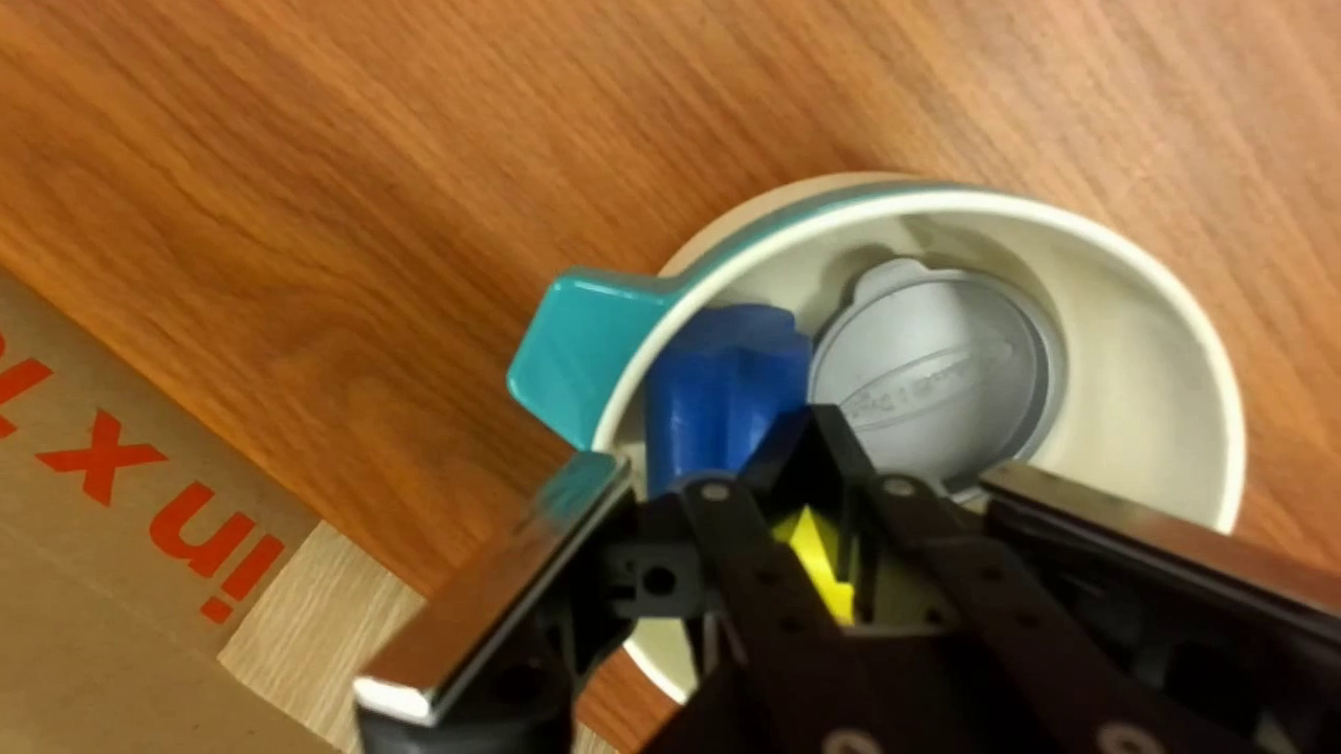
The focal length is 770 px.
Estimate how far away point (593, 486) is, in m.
0.12
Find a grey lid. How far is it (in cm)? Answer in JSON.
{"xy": [938, 368], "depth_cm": 19.7}
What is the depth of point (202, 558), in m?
0.22
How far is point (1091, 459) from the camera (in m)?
0.19
